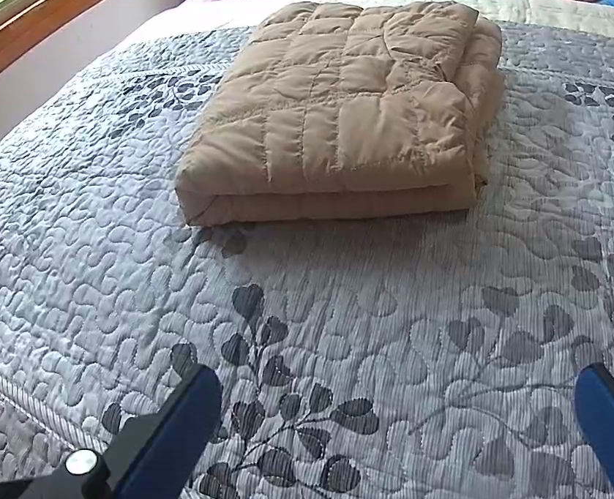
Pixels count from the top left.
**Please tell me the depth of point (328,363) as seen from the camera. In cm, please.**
26.0 centimeters

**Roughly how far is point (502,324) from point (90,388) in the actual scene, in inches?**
11.1 inches

